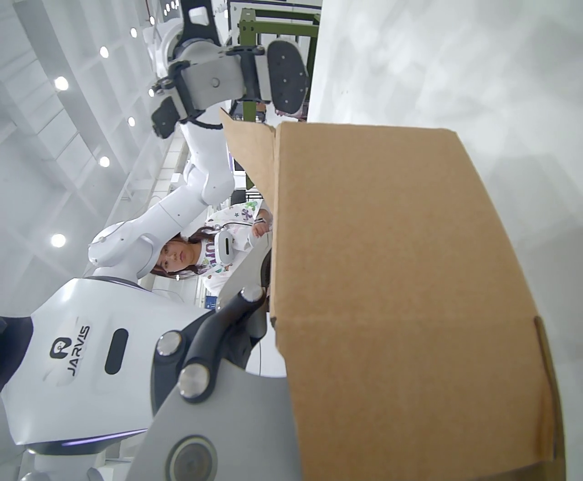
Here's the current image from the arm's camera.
Prompt: Between pixel column 125, row 172 and pixel column 301, row 87, what's the distance (centimeters)?
Response: 639.5 cm

Prompt: How much distance lies between pixel column 217, row 223 and pixel column 331, row 273, point to point (centimeters)?
Response: 99.2 cm

Prompt: how far pixel column 413, row 218 from pixel column 106, row 235
I need it in centimeters.
Response: 62.9 cm

Prompt: How far back from the lens is pixel column 301, row 87 (centimeters)?
Response: 19.0 cm

Prompt: Which of these is closer to the viewer: pixel column 106, row 235 or pixel column 125, row 172?
Response: Pixel column 106, row 235

Prompt: Report the depth value at pixel column 413, row 218. I need it in centimeters.
Response: 7.3 cm

Prompt: In this image, which is closer: pixel column 217, row 223 or pixel column 331, row 273?
Response: Pixel column 331, row 273

Prompt: camera to pixel column 192, row 20 distance pls
I need it in centimeters.
Response: 22.2 cm

